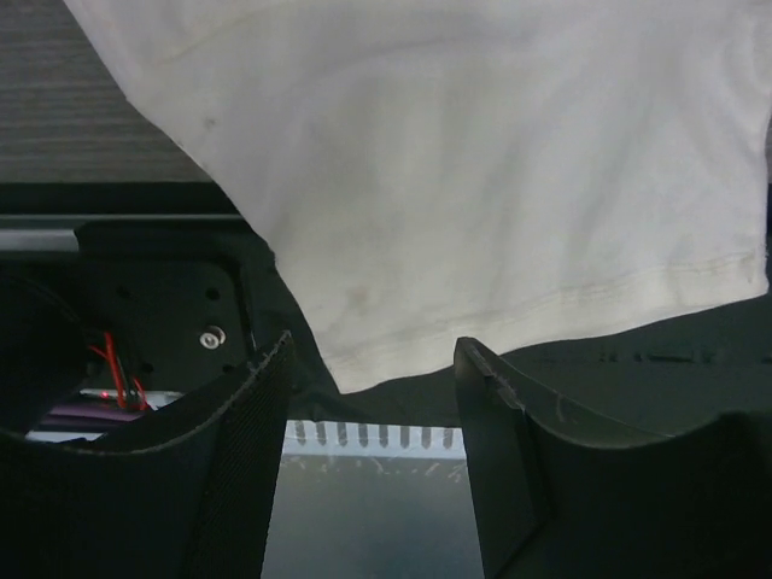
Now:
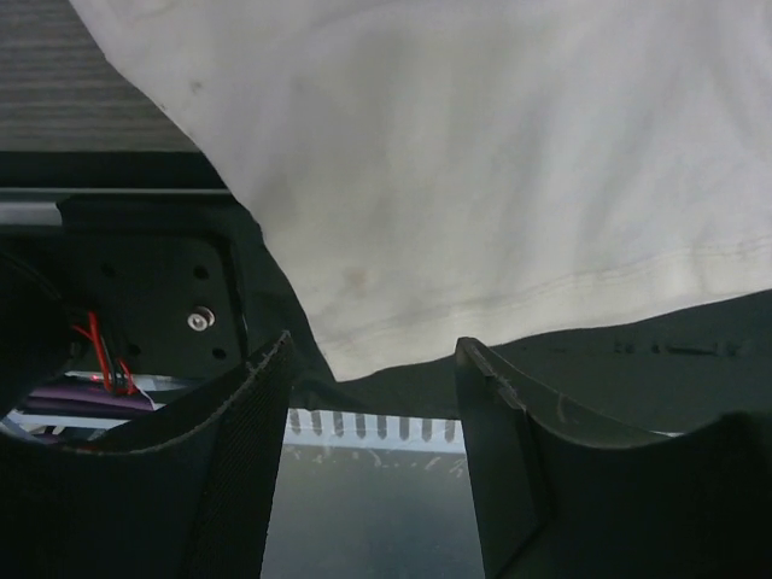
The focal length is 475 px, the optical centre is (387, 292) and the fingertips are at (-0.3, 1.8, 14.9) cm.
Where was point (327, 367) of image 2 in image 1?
[332, 380]
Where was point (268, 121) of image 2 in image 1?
[278, 154]
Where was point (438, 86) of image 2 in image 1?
[431, 124]
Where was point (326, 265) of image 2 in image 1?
[330, 285]
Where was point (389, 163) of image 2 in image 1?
[387, 193]
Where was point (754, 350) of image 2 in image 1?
[727, 357]
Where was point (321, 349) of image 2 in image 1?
[327, 364]
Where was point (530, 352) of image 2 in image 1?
[522, 363]
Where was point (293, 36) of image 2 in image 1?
[300, 80]
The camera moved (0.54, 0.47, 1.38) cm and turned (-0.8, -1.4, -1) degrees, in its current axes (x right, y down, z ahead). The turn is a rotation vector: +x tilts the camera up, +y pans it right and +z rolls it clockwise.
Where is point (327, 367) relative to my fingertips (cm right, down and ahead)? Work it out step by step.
Match in image 1: (332, 380)
Lens distortion: small
Without the rotation = (332, 380) rotated by (0.8, 1.4, 1) degrees = (342, 372)
Shift in x = 342 - 327 = 15 px
Pixels from centre = 342 - 387 = -45 px
Depth = (focal length · move right - pixels from centre · move ahead) / shift = (475 · 0.54 - (-45) · 1.38) / 15 = (256.5 - (-62.1)) / 15 = 318.6 / 15 = 21.2 cm
Right of the camera = (x - centre x) · depth / focal length = (327 - 387) · 21.2 / 475 = -2.7 cm
Down from the camera = (y - centre y) · depth / focal length = (367 - 292) · 21.2 / 475 = 3.3 cm
Offset = (right, down, depth) - fingertips = (-2.7, 3.3, 21.2) - (-0.3, 1.8, 14.9) = (-2.4, 1.5, 6.3) cm
Between the fingers? no
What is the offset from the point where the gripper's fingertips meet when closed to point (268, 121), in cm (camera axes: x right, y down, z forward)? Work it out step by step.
Match in image 1: (278, 154)
Lens distortion: small
Without the rotation = (278, 154) rotated by (0.8, 1.4, 1) degrees = (292, 146)
Shift in y = 146 - 121 = 25 px
Pixels from centre = 146 - 292 = -146 px
Depth = (focal length · move down - pixels from centre · move ahead) / shift = (475 · 0.47 - (-146) · 1.38) / 25 = (223.25 - (-201.48)) / 25 = 424.73 / 25 = 17.0 cm
Right of the camera = (x - centre x) · depth / focal length = (268 - 387) · 17.0 / 475 = -4.3 cm
Down from the camera = (y - centre y) · depth / focal length = (121 - 292) · 17.0 / 475 = -6.1 cm
Offset = (right, down, depth) - fingertips = (-4.3, -6.1, 17.0) - (-0.3, 1.8, 14.9) = (-4.0, -7.9, 2.1) cm
Between the fingers? no
